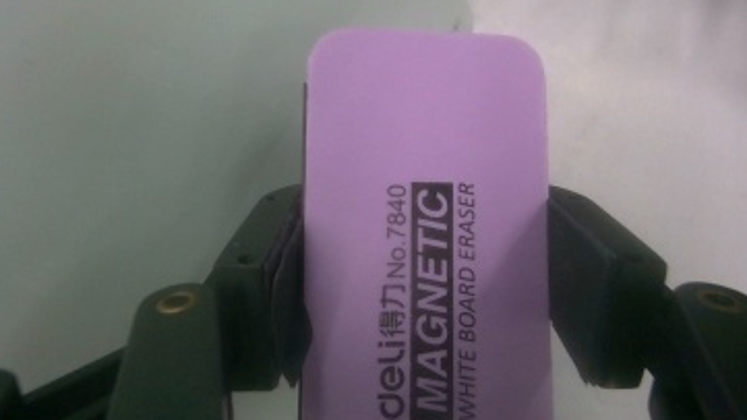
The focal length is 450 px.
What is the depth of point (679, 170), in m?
0.194
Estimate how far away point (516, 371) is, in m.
0.077
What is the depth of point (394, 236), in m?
0.078
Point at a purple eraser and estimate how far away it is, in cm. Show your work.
Position in the image: (427, 367)
Edge pixels: (305, 233), (545, 233)
Span in the image = 545 - 305 = 240 px
Physical span ≈ 4.3 cm
Depth = focal length × physical span / span in the image = 450 × 4.3 / 240 = 8.1 cm
